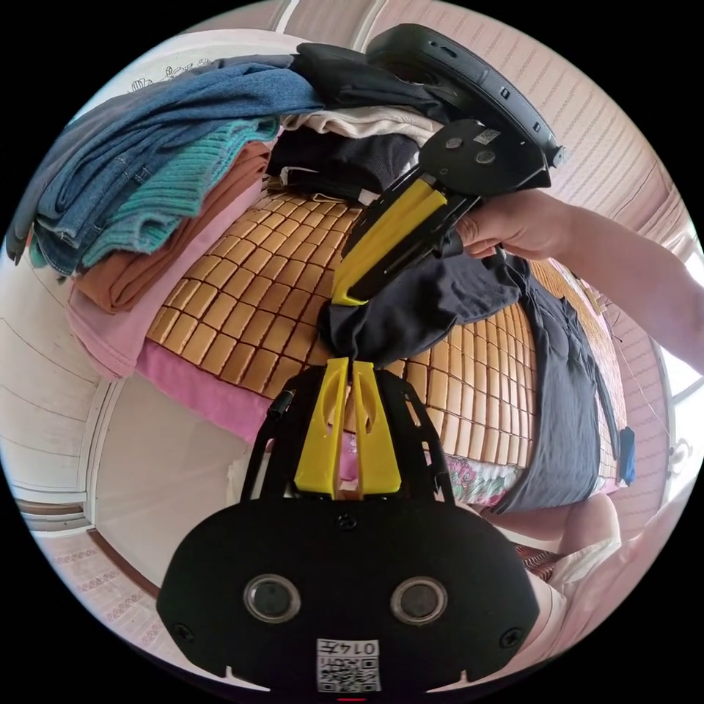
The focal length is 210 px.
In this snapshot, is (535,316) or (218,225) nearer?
(218,225)

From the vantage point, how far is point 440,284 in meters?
0.251

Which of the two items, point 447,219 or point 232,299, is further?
point 232,299

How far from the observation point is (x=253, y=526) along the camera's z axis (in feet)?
0.135

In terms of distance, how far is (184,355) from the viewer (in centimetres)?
15.7

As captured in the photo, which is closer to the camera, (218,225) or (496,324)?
(218,225)

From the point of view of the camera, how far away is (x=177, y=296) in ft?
0.553

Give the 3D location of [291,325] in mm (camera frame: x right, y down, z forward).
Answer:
(-64, -31, 196)

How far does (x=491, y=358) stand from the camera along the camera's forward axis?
9.89 inches

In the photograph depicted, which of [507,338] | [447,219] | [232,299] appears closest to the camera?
[447,219]

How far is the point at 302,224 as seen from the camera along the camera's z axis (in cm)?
26.6

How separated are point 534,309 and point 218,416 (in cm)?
54.5

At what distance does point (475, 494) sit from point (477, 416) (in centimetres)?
10.8

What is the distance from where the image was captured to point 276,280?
8.49 inches

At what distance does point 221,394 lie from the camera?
168mm

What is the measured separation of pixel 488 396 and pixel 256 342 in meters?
0.271

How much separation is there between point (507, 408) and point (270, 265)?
35.3cm

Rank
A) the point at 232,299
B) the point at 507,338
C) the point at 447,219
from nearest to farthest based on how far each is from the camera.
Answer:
1. the point at 447,219
2. the point at 232,299
3. the point at 507,338

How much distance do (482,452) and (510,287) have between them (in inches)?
12.12

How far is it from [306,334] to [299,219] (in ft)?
0.661

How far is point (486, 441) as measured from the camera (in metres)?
0.202

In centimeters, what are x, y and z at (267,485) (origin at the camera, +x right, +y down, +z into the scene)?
(-2.9, 4.2, 5.7)

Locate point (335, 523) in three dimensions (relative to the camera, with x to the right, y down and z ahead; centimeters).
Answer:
(-0.6, 4.5, 4.5)
